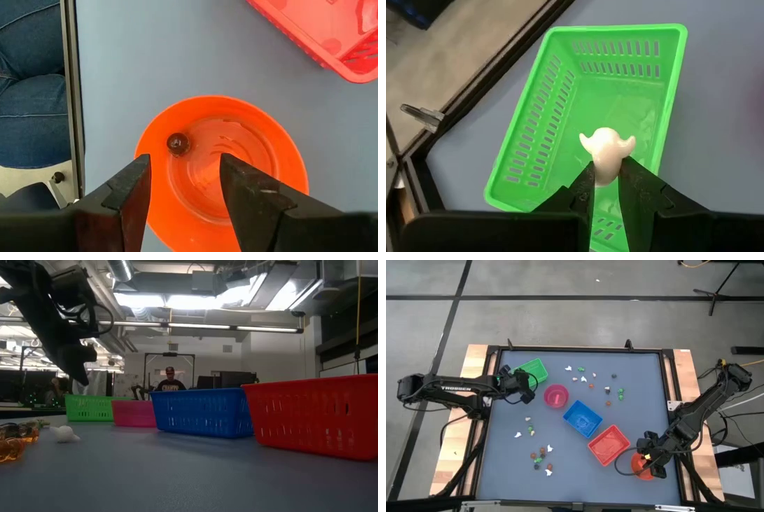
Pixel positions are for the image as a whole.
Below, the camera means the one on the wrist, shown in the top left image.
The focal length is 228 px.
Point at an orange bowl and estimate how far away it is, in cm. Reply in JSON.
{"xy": [250, 140], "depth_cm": 17.9}
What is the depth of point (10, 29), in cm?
45.7
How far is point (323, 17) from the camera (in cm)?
15.7
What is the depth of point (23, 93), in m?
0.449
